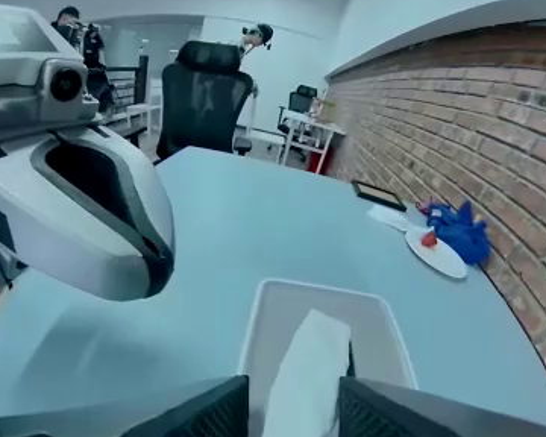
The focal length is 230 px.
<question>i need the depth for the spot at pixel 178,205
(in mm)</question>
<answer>Close to 373 millimetres.</answer>
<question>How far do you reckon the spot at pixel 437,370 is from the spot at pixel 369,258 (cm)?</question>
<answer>Straight line: 19.9 centimetres.</answer>
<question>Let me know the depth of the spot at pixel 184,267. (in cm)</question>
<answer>It's about 25.6 centimetres away.</answer>
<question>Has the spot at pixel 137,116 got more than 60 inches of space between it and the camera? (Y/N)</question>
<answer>Y</answer>
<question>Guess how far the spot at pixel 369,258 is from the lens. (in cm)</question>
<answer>Close to 35.0 centimetres.</answer>
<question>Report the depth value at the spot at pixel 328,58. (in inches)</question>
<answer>About 142.8 inches.</answer>
